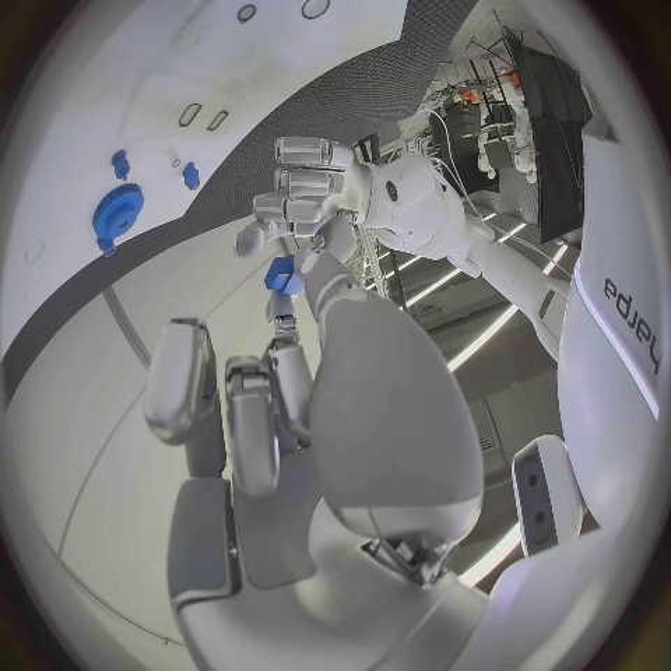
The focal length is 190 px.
### How far is the surface at (494, 393) from me, looking through this camera?
roughly 2009 mm

### The surface at (179, 281) and the surface at (466, 312): distance?
roughly 4238 mm

### How far is the surface at (207, 283) from where the picture was taken?
roughly 949 mm

